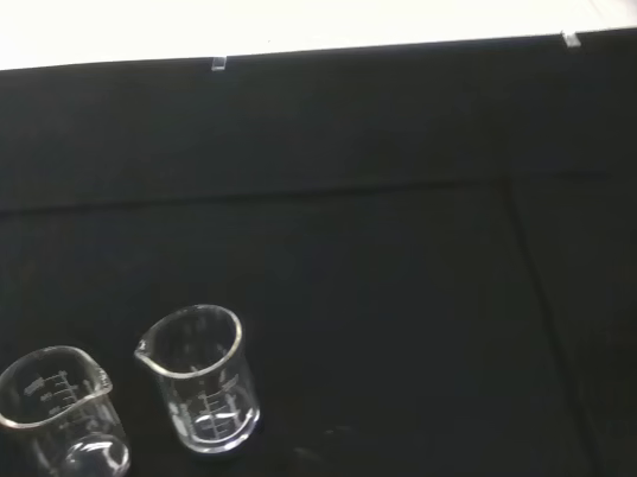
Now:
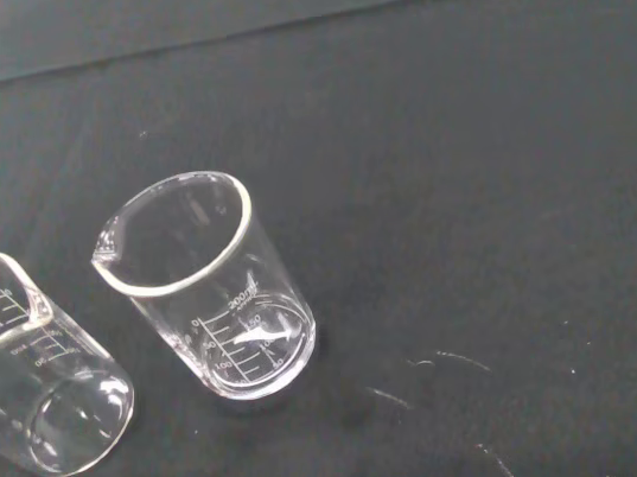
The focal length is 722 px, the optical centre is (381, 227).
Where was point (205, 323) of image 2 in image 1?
[206, 397]
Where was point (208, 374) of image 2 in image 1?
[192, 433]
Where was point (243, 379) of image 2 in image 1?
[215, 437]
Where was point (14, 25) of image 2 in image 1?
[4, 166]
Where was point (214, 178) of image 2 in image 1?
[215, 309]
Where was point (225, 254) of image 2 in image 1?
[227, 356]
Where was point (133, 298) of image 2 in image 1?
[164, 379]
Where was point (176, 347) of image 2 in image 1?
[178, 413]
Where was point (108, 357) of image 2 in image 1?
[119, 424]
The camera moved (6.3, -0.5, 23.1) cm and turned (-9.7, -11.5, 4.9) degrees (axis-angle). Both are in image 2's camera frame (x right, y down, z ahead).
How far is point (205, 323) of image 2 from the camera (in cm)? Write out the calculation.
Match in image 1: (206, 397)
Lens distortion: small
Corrected for the turn = (206, 397) rotated by (9.7, 11.5, -4.9) degrees = (366, 276)
Disparity in x = 366 − 205 = 161 px
Pixels from centre = 366 − 381 = -15 px
Depth = (focal length × move right − pixels from centre × move ahead) / disparity = (722 × 6.3 − (-15) × 23.1) / 161 = (4548.6 − (-346.5)) / 161 = 4895.1 / 161 = 30.4 cm
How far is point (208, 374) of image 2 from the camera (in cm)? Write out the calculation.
Match in image 1: (192, 433)
Lens distortion: small
Corrected for the turn = (192, 433) rotated by (9.7, 11.5, -4.9) degrees = (357, 310)
Disparity in x = 357 − 208 = 149 px
Pixels from centre = 357 − 381 = -24 px
Depth = (focal length × move right − pixels from centre × move ahead) / disparity = (722 × 6.3 − (-24) × 23.1) / 149 = (4548.6 − (-554.4)) / 149 = 5103 / 149 = 34.2 cm
